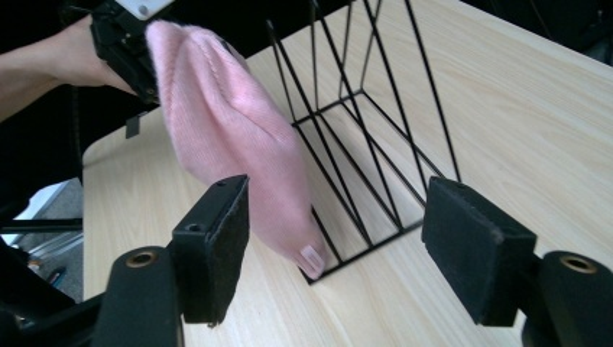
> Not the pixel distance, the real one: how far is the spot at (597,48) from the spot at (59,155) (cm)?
Around 203.5 centimetres, point to point.
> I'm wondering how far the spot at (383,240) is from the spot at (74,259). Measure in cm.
It's about 132.2 centimetres.
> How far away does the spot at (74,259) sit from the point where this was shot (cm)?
Roughly 117.3 centimetres.
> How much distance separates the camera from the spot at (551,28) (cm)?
The depth is 114.0 centimetres.
